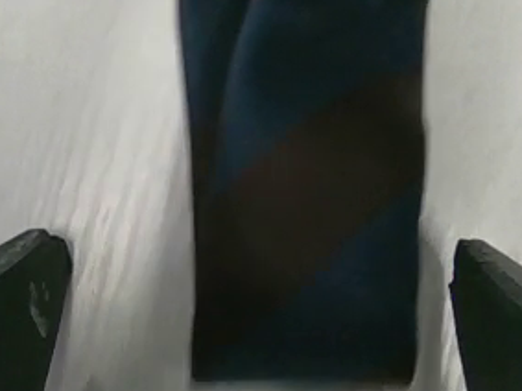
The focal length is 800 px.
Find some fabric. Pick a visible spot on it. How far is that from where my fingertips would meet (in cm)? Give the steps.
Where the fingertips would meet: pixel (254, 253), depth ≈ 14.9 cm
Fabric: pixel (305, 32), depth ≈ 14.9 cm
Forward = object depth − fingertip depth = 14.9 − 14.9 = 0.0 cm
Right of the fingertips ≈ 1.0 cm
Down from the fingertips ≈ -4.1 cm
Straight-line distance = √(forward² + right² + down²) = √(0.0² + 1.0² + (-4.1)²) = 4.2 cm
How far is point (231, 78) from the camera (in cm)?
15.3
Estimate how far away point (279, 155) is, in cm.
14.8
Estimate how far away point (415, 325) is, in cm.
15.9
